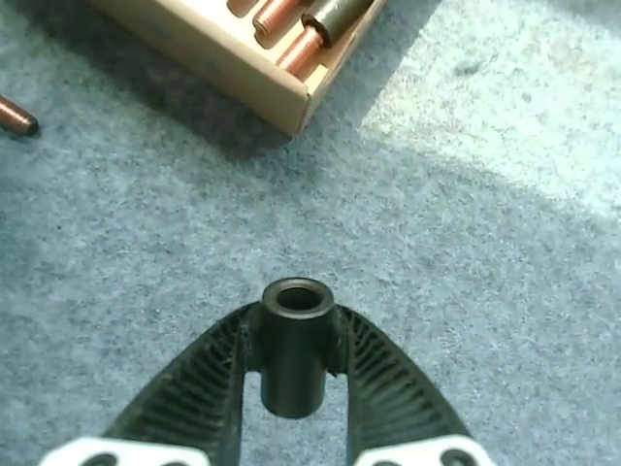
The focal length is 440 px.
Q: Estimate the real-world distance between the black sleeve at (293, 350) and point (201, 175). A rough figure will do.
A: roughly 106 mm
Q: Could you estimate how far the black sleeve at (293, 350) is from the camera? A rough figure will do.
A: It's roughly 108 mm from the lens.
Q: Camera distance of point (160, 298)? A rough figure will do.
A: It's about 184 mm away.
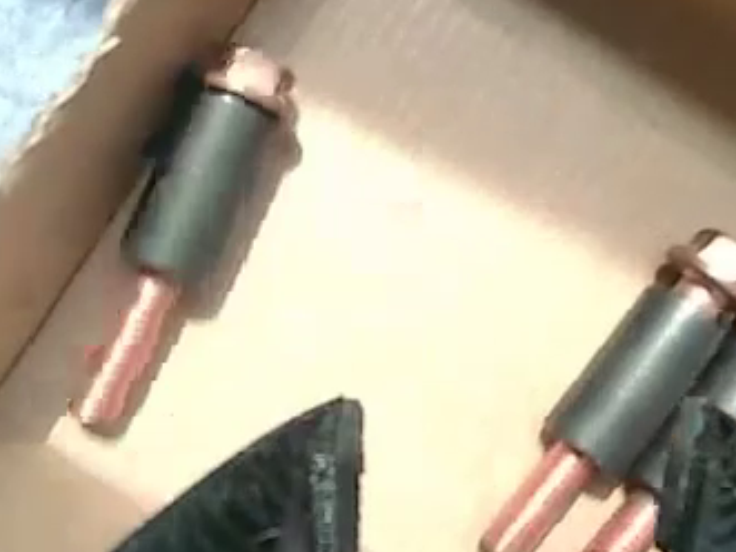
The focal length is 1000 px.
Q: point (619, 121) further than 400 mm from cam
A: No
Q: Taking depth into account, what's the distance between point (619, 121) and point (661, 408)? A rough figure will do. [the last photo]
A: It comes to 58 mm.
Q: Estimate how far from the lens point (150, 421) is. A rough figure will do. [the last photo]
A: It's about 196 mm away.
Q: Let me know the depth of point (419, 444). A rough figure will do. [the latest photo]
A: 197 mm, roughly.
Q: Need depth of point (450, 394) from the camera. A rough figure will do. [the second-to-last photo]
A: It's about 201 mm away.
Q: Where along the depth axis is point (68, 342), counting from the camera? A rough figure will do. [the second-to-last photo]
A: 178 mm from the camera.
